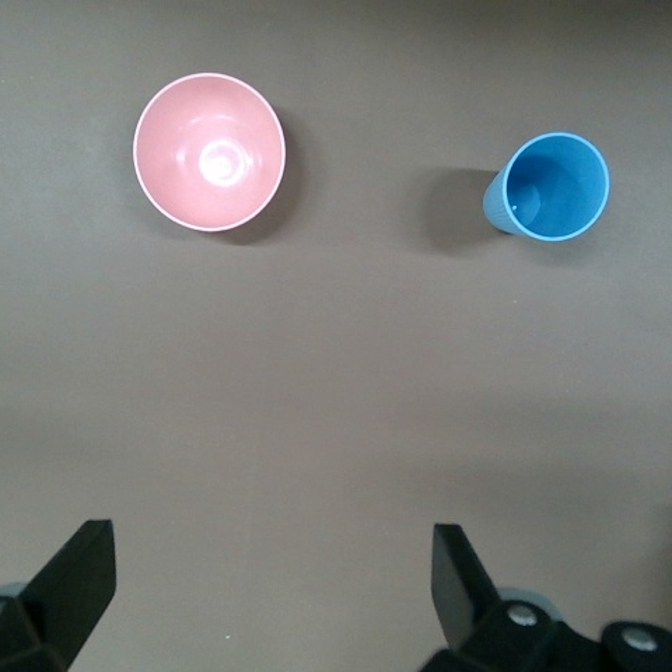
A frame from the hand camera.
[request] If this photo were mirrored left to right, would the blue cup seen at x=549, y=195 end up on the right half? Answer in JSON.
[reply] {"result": "no"}
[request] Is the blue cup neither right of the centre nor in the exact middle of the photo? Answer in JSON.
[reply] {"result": "no"}
